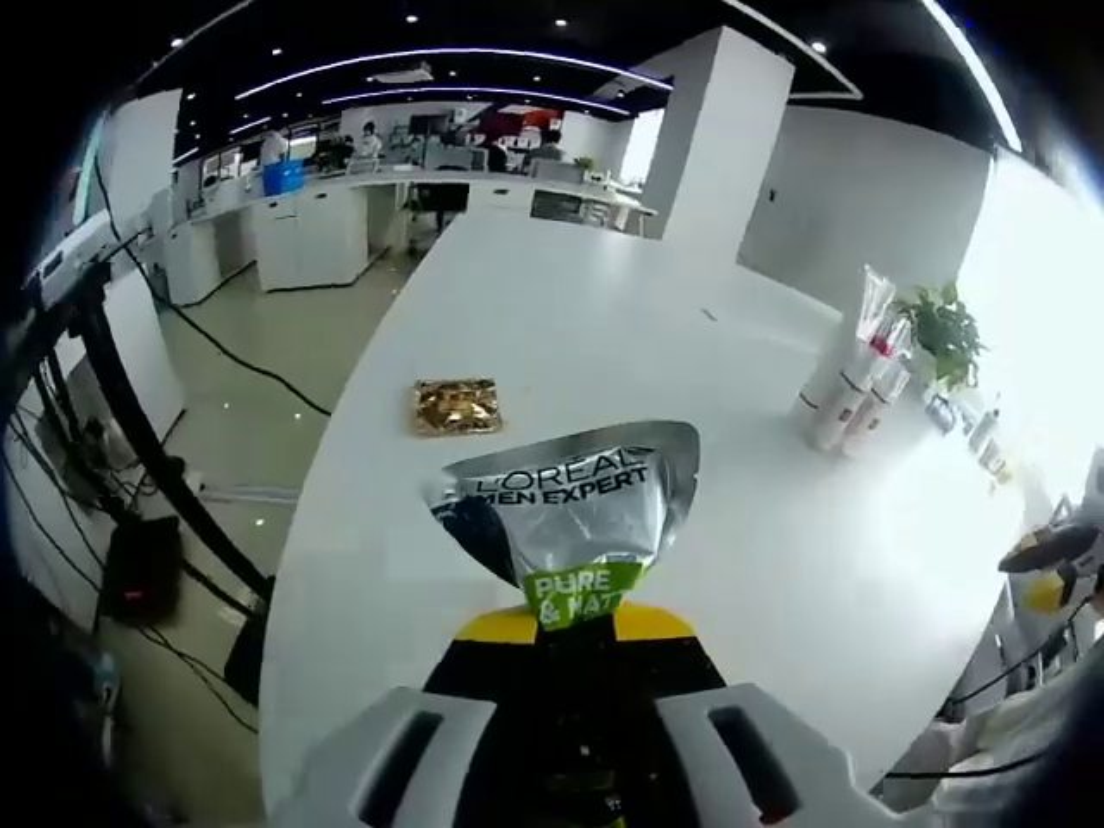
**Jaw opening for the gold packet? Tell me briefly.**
The gold packet: about 2.4 inches.

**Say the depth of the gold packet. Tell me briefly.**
I'd estimate 9.6 inches.

